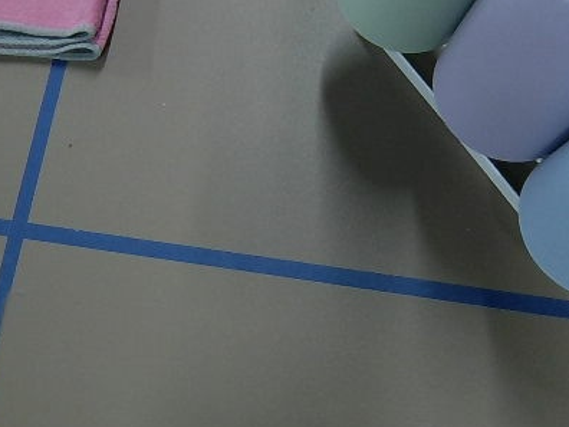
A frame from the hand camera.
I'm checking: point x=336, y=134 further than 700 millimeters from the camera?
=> No
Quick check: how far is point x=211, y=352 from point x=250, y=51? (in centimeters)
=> 18.7 centimeters
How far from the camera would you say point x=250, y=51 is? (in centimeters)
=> 41.9 centimeters
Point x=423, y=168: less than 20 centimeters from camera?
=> No
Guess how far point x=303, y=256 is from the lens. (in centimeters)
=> 38.5 centimeters
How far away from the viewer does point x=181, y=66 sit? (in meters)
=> 0.420 meters
